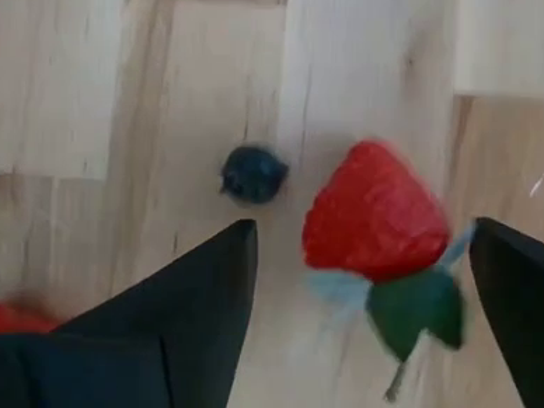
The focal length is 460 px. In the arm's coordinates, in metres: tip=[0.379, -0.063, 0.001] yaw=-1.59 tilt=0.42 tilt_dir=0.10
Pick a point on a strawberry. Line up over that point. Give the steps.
Strawberry: at (376, 230)
Where the gripper would land: (369, 237)
Gap right in the image ≈ 0.000 m
Gap up in the image ≈ 0.004 m
Image right, in the arm's axes = (cos(yaw), sin(yaw)) = (cos(-1.59), sin(-1.59)) = (-0.019, -1.000)
Image up, in the arm's axes = (-sin(yaw), cos(yaw)) = (1.000, -0.019)
Move = gap right · image right + gap up · image up = 0.000 · (-0.019, -1.000) + 0.004 · (1.000, -0.019) = (0.004, 0.000) m
Goal = tip + move = (0.379, -0.063) + (0.004, 0.000) = (0.383, -0.063) m
Length of the move = √(0.004² + 0.000²) = 0.004 m
Lined up already (within 0.02 m)? 0.004 < 0.02, so yes
